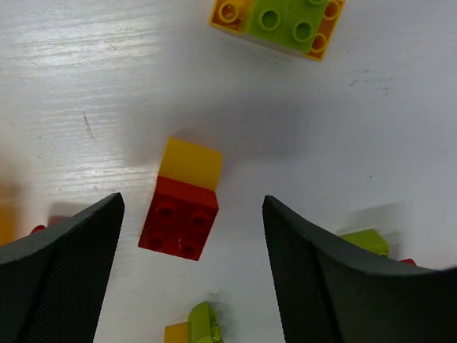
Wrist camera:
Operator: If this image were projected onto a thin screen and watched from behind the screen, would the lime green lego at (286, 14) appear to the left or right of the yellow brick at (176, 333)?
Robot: left
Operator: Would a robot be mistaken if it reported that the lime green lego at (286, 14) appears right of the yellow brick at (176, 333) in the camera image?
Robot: no
